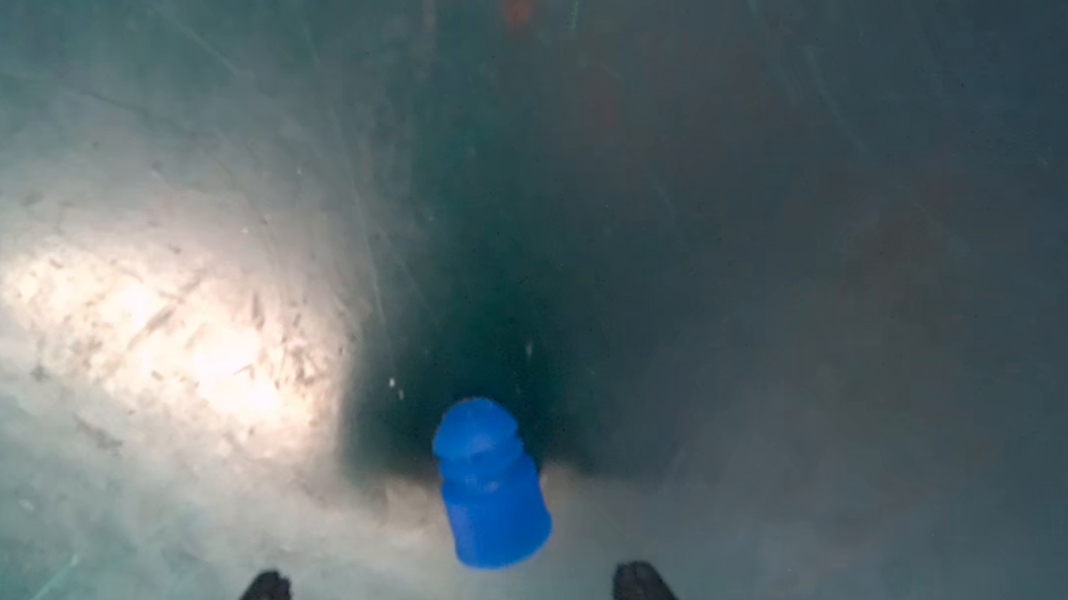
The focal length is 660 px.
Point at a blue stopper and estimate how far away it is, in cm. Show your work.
Location: (499, 519)
Opposite edges: (441, 494), (538, 470)
Size in the image = √((538 − 441)² + (494 − 470)²) = 100 px
Real size ≈ 1.6 cm
Depth = focal length × real size ÷ size in the image = 660 × 1.6 ÷ 100 = 10.6 cm
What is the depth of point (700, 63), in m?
0.100
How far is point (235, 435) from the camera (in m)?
0.116
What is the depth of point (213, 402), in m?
0.114
